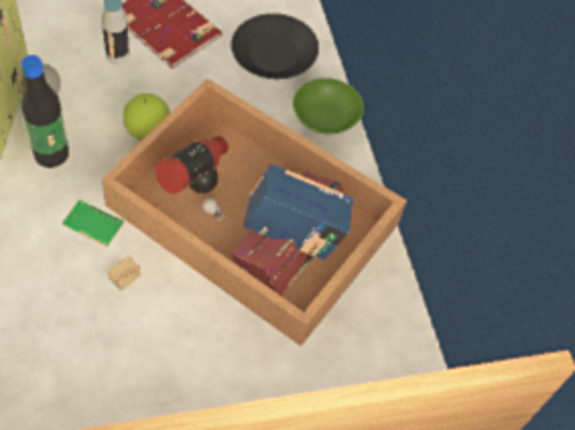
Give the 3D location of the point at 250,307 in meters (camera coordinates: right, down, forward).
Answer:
(-0.055, 0.135, 1.367)

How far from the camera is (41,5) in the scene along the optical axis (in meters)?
1.659

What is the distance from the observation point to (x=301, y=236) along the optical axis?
1.334 metres

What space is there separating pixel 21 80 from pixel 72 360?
20.22 inches

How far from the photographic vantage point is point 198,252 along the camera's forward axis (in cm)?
134.7

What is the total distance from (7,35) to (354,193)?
60.4 cm

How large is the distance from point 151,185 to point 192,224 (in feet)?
0.320

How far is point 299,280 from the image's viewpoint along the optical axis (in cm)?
140.7

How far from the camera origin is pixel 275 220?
1.316 m

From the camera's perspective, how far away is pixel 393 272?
1.432 m

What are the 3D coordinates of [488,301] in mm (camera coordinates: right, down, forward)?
(453, 195, 2199)

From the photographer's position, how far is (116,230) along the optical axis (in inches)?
56.10

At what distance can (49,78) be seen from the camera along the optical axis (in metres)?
1.497
